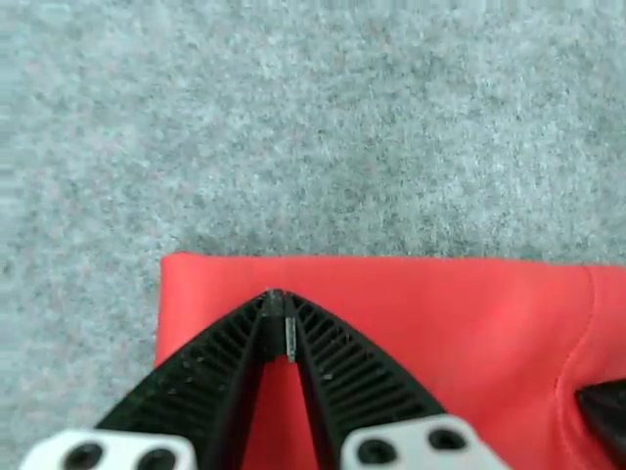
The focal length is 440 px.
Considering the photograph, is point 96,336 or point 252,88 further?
point 252,88

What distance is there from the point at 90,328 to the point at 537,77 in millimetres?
193

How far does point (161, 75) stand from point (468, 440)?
0.13 metres

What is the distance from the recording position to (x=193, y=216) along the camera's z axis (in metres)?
0.14

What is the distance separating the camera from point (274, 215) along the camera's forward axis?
149 millimetres

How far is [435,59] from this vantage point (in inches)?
6.92

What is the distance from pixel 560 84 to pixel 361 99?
9.3 cm

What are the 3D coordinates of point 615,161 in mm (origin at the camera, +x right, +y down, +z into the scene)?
(134, -29, 189)

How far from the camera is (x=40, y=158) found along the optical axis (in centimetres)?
13.4

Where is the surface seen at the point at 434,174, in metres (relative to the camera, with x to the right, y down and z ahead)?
(0.050, -0.021, 0.168)

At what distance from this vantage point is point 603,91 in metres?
0.20

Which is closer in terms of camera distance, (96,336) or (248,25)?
(96,336)

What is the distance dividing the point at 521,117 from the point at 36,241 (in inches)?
7.15

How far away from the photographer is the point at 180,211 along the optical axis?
0.463 feet

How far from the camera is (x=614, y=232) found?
0.18 metres

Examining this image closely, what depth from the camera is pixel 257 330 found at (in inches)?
4.37

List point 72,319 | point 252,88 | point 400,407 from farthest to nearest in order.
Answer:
point 252,88 > point 72,319 > point 400,407

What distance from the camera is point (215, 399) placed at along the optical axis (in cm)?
8.8

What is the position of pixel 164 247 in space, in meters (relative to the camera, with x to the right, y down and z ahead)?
(-0.042, 0.005, 0.138)

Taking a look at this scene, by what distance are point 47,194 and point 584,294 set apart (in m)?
0.17

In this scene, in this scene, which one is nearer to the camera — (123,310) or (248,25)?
(123,310)

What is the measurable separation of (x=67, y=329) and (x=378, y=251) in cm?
10.0

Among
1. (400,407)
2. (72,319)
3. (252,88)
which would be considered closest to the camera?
(400,407)
